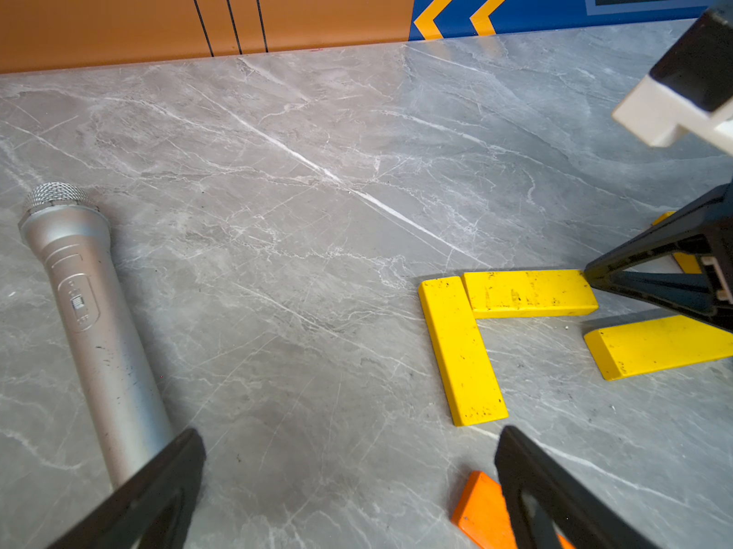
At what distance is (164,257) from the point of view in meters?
0.238

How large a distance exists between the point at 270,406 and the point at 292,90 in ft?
1.042

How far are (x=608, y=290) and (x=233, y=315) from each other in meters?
0.270

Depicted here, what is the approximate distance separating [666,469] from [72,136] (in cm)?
54.0

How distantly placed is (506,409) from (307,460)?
0.121 m

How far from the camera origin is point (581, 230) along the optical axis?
0.275 meters

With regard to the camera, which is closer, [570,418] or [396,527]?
[396,527]

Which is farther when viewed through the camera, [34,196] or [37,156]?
[37,156]

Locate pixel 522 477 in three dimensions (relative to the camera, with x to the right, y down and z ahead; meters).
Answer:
(0.042, 0.052, 0.088)

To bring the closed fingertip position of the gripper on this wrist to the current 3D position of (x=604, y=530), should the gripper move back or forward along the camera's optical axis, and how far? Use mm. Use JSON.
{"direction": "back", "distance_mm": 33}

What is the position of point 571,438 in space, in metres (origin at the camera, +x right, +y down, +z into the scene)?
(0.126, 0.094, 0.198)

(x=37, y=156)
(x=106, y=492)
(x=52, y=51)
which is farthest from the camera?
(x=52, y=51)

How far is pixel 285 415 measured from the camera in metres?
0.193

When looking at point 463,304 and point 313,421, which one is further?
point 463,304

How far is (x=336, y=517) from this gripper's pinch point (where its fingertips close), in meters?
0.108

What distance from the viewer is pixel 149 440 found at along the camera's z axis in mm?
159

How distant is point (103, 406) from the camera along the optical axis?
160 mm

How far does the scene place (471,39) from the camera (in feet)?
1.379

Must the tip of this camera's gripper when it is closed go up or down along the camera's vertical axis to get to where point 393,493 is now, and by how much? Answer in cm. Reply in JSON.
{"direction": "down", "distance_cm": 6.8}

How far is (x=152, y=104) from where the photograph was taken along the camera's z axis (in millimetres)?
323

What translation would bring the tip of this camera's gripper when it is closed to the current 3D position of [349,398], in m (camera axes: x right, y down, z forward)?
(-0.007, 0.026, 0.104)

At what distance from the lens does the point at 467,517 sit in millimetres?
166

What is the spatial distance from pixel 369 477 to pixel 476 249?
0.578ft

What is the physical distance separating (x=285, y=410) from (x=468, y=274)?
0.505 feet

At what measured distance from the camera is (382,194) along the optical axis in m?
0.281

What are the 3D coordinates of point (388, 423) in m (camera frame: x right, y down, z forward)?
(0.013, 0.087, 0.194)

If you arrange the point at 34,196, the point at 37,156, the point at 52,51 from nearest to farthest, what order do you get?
the point at 34,196
the point at 37,156
the point at 52,51
